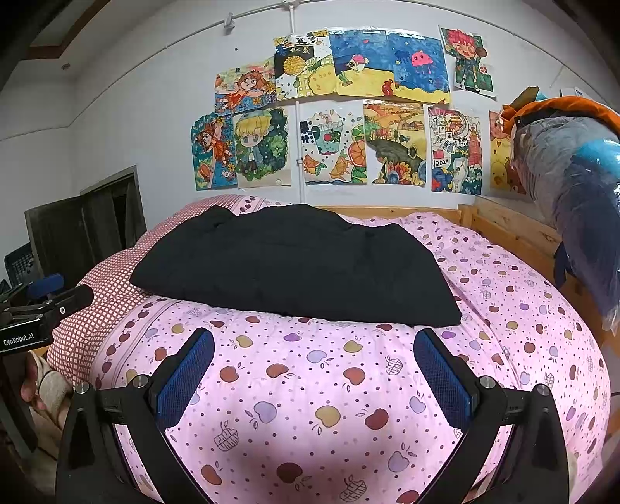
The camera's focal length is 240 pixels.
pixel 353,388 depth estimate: 7.4 in
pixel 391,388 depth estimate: 7.3 in
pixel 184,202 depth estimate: 43.7 in
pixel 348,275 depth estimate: 12.2 in
